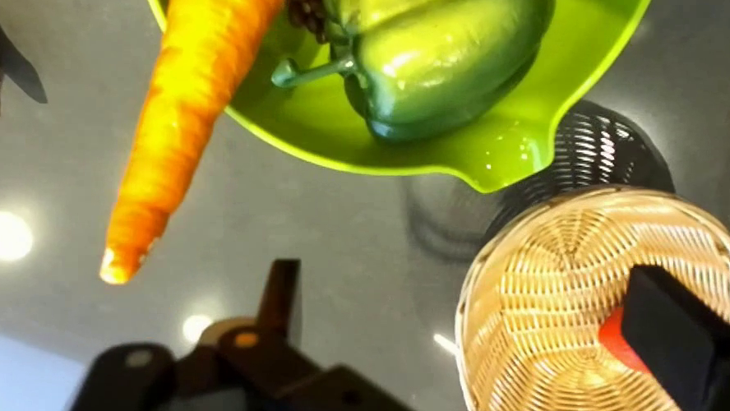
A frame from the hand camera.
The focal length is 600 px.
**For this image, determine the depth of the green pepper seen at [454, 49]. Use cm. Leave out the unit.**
22.1

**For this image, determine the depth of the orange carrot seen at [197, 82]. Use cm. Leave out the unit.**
20.6

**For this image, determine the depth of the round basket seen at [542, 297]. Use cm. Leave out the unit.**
38.6

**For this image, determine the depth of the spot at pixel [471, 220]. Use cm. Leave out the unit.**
37.1

